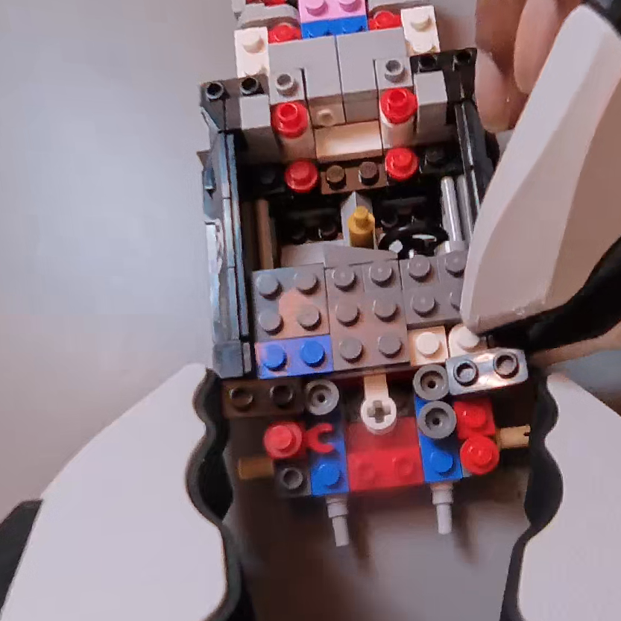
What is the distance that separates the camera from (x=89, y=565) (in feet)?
0.250

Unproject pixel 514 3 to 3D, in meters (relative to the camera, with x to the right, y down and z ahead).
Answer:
(0.036, -0.051, 0.111)

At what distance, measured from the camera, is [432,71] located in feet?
0.479

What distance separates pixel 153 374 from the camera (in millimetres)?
156

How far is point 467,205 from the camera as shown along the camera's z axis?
13.9cm

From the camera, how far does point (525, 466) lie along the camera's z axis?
13.2 cm

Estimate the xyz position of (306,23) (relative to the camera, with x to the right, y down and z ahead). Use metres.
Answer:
(0.001, -0.066, 0.160)

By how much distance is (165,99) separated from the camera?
185 millimetres

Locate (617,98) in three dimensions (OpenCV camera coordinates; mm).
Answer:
(41, -27, 81)

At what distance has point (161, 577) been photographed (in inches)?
2.90

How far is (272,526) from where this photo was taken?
13.7 cm

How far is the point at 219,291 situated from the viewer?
13.6 cm
